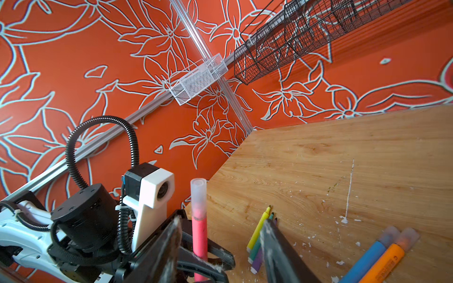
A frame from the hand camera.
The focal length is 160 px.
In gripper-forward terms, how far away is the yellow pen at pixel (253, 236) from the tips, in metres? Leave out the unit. 0.181
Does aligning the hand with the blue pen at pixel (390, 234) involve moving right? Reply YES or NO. YES
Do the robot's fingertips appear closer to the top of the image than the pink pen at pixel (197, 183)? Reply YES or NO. NO
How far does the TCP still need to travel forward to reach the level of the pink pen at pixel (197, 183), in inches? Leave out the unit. 2.1
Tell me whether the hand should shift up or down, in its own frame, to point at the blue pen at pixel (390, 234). down
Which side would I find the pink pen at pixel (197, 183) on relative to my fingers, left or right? left
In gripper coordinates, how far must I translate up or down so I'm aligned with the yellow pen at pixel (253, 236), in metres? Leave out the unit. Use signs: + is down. 0.289
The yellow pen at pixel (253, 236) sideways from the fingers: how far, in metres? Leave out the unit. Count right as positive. 0.083
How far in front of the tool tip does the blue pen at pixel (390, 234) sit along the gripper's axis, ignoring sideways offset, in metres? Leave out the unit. 0.097
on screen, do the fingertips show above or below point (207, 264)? above
